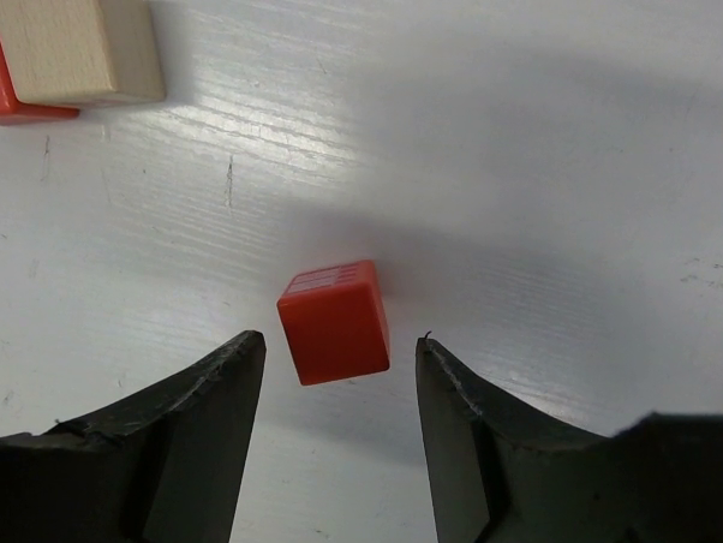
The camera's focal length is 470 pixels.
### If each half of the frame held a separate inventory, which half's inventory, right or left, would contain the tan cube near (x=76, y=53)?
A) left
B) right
A

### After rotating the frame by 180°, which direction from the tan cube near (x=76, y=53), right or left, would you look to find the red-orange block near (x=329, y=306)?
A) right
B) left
B

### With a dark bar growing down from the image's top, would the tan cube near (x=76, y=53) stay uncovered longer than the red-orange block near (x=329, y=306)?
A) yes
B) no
B

